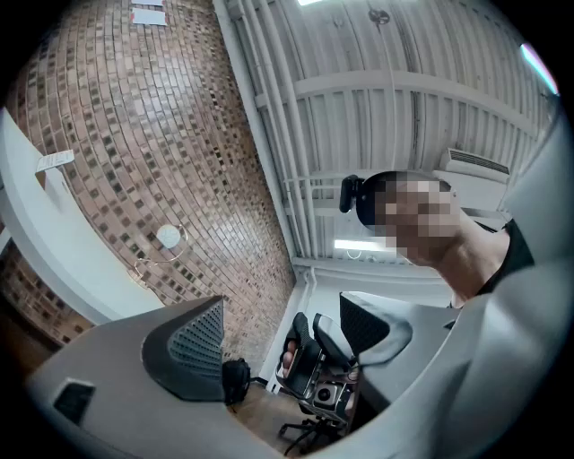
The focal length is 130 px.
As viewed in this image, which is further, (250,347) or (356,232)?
(356,232)

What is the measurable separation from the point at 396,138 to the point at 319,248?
2.552m

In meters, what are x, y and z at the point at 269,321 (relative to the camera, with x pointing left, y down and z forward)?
(0.246, 1.697, 2.094)

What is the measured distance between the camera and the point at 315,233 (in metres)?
2.294

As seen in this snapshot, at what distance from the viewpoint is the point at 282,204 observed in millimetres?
2416

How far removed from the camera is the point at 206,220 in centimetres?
99.8

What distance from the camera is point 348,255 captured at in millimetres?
2805

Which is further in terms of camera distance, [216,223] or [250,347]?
[250,347]

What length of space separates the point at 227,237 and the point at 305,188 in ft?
3.914

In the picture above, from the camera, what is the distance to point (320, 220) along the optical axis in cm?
262.4

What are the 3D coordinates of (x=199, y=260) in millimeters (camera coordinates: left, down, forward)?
(659, 274, 948)

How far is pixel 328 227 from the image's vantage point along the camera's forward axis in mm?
2658

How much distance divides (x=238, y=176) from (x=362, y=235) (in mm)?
2444

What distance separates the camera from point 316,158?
74.61 inches

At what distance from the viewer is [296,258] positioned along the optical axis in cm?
288.7

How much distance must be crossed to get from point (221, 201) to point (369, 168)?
198.3 centimetres

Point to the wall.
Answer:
(135, 135)

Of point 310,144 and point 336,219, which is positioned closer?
point 310,144
